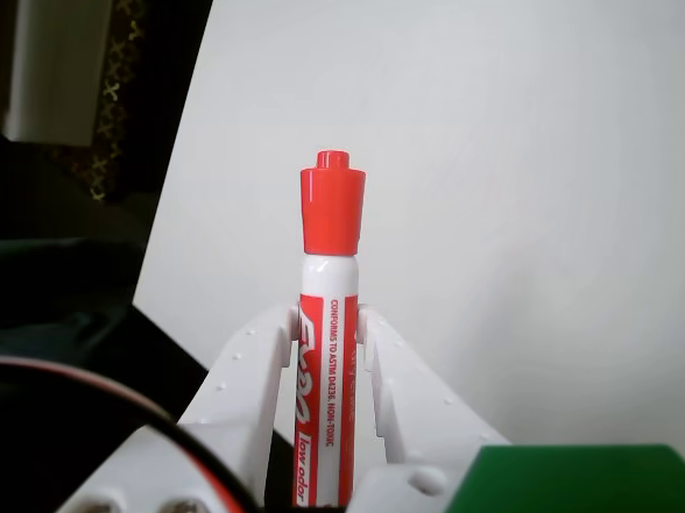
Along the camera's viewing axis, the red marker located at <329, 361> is 13.8cm out.
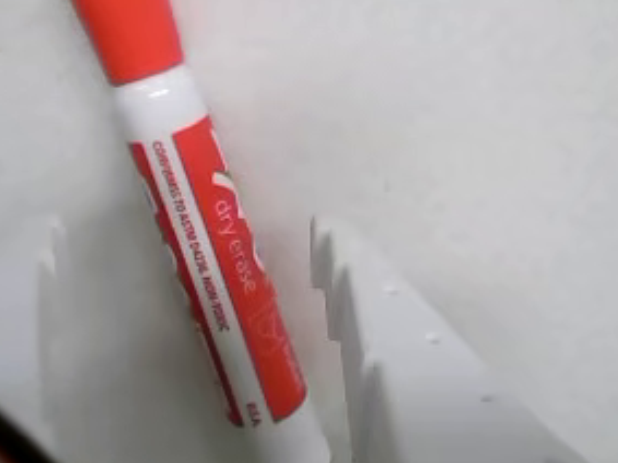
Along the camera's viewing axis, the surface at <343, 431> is 18.0cm out.
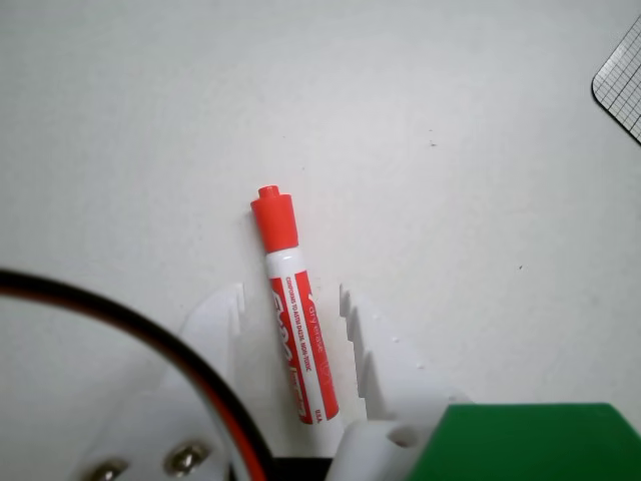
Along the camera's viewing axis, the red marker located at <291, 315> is 16.0cm out.
